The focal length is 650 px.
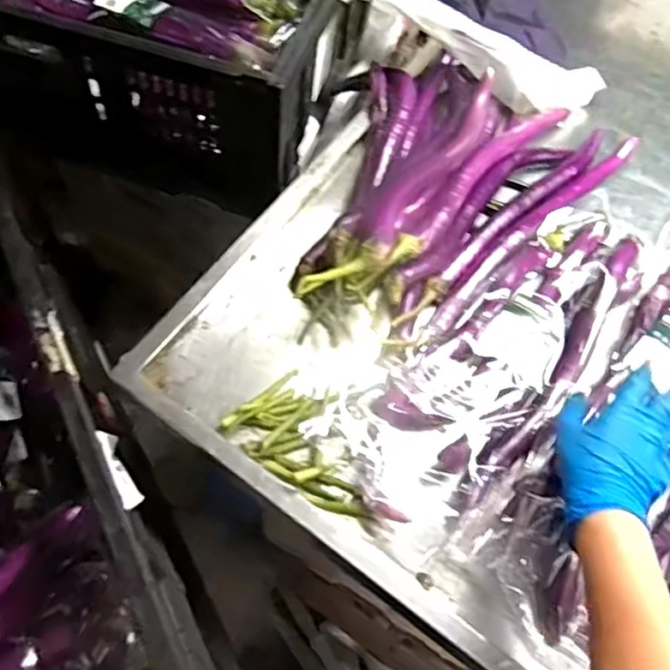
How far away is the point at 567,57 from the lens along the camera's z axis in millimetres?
826

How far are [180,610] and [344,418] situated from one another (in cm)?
23.1

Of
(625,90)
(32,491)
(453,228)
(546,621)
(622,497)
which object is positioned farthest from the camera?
(625,90)

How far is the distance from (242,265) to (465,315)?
232 mm

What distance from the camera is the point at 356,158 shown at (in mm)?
749

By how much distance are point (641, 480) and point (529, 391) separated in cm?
13.6

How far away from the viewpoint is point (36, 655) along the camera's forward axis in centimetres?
48.3

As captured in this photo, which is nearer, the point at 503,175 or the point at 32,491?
the point at 32,491

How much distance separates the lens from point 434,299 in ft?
2.15

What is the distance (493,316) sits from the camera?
2.131 ft

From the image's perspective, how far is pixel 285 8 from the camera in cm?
83.7

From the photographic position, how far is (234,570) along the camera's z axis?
1.07 m

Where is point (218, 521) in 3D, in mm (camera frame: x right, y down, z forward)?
(-181, 285, 1033)

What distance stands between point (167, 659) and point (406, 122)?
0.57 m

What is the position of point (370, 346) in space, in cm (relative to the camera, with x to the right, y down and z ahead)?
(3.4, 1.0, 64.6)

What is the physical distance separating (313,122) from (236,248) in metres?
0.24

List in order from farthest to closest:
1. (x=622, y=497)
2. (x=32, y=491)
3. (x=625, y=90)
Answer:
1. (x=625, y=90)
2. (x=32, y=491)
3. (x=622, y=497)

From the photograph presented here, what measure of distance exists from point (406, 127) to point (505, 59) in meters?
0.14

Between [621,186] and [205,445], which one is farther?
[621,186]

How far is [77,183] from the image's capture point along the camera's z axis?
1047mm

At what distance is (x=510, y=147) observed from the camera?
73.4cm

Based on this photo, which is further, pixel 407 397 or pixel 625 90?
pixel 625 90

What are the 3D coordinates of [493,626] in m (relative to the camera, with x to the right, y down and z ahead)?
(0.127, 0.234, 0.559)
